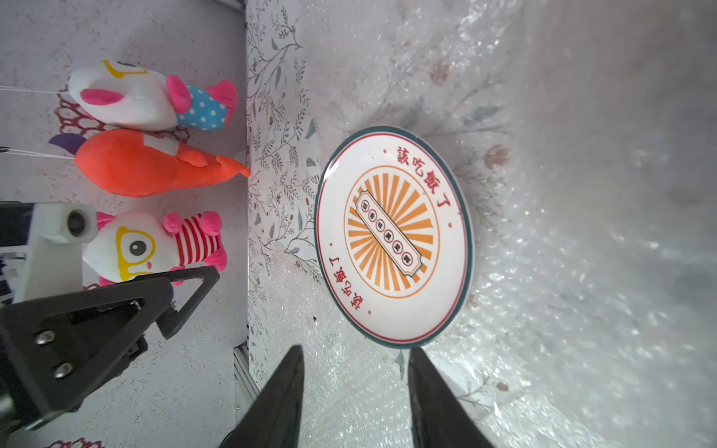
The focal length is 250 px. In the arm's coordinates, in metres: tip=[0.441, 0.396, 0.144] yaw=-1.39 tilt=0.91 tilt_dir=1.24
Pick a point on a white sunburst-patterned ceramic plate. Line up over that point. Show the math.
White sunburst-patterned ceramic plate: pixel (394, 234)
Spot straight below the gripper: (486, 288)
Error right in the picture ~ -0.078 m
Error up in the picture ~ 0.030 m
Picture right, in the arm's axes = (cos(yaw), sin(yaw)) = (cos(-1.39), sin(-1.39)) = (0.180, -0.984)
Picture up, in the arm's axes = (-sin(yaw), cos(yaw)) = (0.984, 0.180)
Move = error right * picture right + error up * picture up = -0.078 * (0.180, -0.984) + 0.030 * (0.984, 0.180) = (0.015, 0.082) m
Target = tip + move = (0.441, 0.396) + (0.015, 0.082) = (0.456, 0.478) m
Distance to move = sqrt(0.015**2 + 0.082**2) = 0.083 m
Lined up before the move (within 0.02 m)? 0.083 >= 0.02, so no
